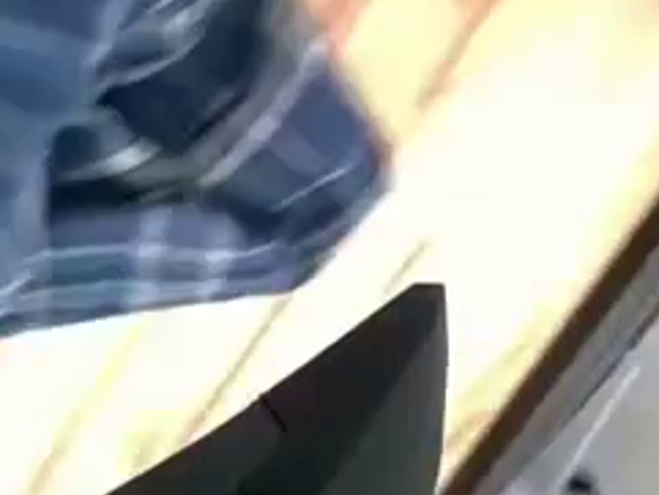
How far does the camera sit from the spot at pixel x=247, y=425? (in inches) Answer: Roughly 3.0 in
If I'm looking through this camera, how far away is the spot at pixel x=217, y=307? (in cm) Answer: Roughly 35.8 cm
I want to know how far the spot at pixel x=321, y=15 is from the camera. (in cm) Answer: Roughly 30.9 cm
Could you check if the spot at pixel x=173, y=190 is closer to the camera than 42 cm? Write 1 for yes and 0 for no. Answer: 1
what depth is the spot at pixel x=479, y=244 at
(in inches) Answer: Roughly 15.2 in
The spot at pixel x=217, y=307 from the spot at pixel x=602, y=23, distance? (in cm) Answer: Roughly 19.2 cm
